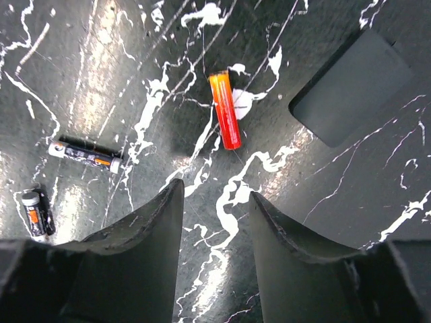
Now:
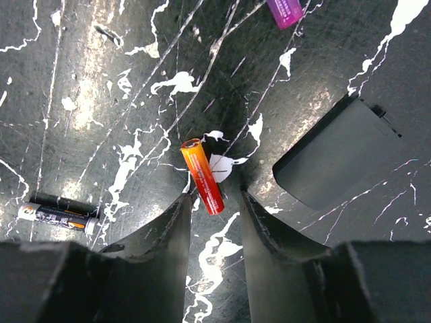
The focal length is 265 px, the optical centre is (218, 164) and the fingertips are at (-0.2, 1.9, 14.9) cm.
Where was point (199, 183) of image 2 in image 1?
[223, 114]
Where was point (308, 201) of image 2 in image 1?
[324, 136]
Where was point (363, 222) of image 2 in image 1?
[375, 164]
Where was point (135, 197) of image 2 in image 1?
[159, 136]
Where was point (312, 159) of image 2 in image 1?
[328, 91]
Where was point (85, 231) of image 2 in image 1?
[110, 169]
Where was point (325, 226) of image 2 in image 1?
[338, 168]
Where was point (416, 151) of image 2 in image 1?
[424, 85]
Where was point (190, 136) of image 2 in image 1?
[214, 70]
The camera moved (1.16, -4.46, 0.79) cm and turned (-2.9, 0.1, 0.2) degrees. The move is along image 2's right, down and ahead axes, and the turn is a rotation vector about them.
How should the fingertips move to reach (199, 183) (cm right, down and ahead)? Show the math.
Same point in image 1: (223, 114)
Lens distortion: small
With the camera's turn undone = (223, 114) rotated by (2.9, -0.1, -0.2) degrees = (222, 100)
Shift in y = 100 - 183 = -83 px
Pixels from centre = 100 - 164 = -64 px
Depth = (focal length · move down - pixels from centre · move ahead) / shift = (265 · (-4.46) - (-64) · 0.79) / (-83) = (-1181.9 - (-50.56)) / (-83) = -1131.34 / (-83) = 13.6 cm
Right of the camera = (x - centre x) · depth / focal length = (199 - 218) · 13.6 / 265 = -1.0 cm
Down from the camera = (y - centre y) · depth / focal length = (183 - 164) · 13.6 / 265 = 1.0 cm
Offset = (right, down, depth) - fingertips = (-1.0, 1.0, 13.6) - (-0.2, 1.9, 14.9) = (-0.8, -0.9, -1.3) cm
Between the fingers? maybe
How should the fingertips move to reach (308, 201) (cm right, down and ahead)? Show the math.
Same point in image 1: (324, 136)
Lens distortion: small
With the camera's turn undone = (324, 136) rotated by (2.9, -0.1, -0.2) degrees = (324, 122)
Shift in y = 122 - 201 = -79 px
Pixels from centre = 122 - 164 = -42 px
Depth = (focal length · move down - pixels from centre · move ahead) / shift = (265 · (-4.46) - (-42) · 0.79) / (-79) = (-1181.9 - (-33.18)) / (-79) = -1148.72 / (-79) = 14.5 cm
Right of the camera = (x - centre x) · depth / focal length = (308 - 218) · 14.5 / 265 = 4.9 cm
Down from the camera = (y - centre y) · depth / focal length = (201 - 164) · 14.5 / 265 = 2.0 cm
Offset = (right, down, depth) - fingertips = (4.9, 2.0, 14.5) - (-0.2, 1.9, 14.9) = (5.1, 0.1, -0.4) cm
Between the fingers? no
